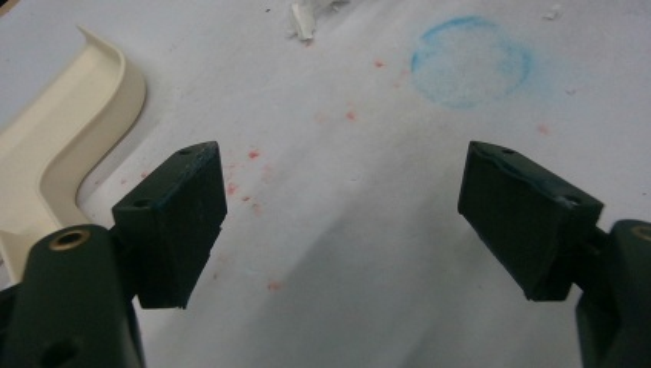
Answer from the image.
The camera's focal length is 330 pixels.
foreground pick, point (x=515, y=310) vs point (x=412, y=25) - Point (x=515, y=310).
foreground pick, point (x=294, y=89) vs point (x=568, y=178) - Point (x=568, y=178).
foreground pick, point (x=68, y=232) vs point (x=143, y=155) - Point (x=68, y=232).
Distance (point (x=143, y=155), point (x=294, y=89)) - 84 mm.
measured distance point (x=412, y=25) to point (x=515, y=310) - 126 mm.
point (x=570, y=308) z-depth - 93 mm.
